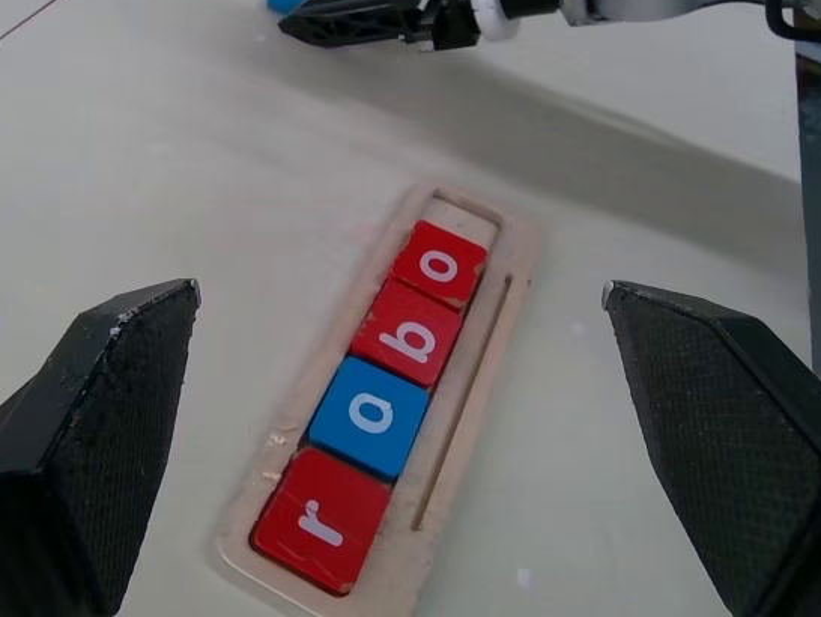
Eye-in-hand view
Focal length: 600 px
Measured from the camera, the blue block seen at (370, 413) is 19.1 centimetres away.
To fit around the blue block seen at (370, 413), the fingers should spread 3.1 centimetres.
